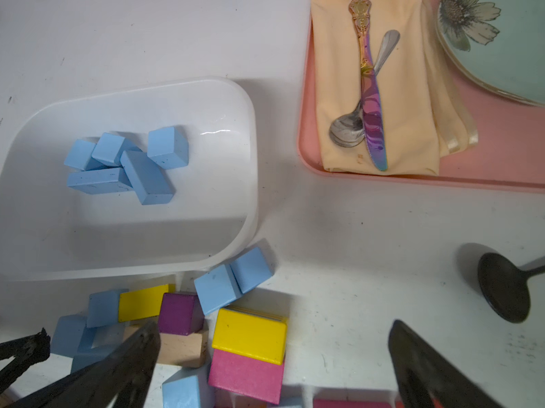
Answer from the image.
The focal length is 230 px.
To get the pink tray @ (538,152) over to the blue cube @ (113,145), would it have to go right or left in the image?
left
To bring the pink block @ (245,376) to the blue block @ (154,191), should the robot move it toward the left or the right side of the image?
left
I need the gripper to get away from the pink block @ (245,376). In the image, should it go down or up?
up
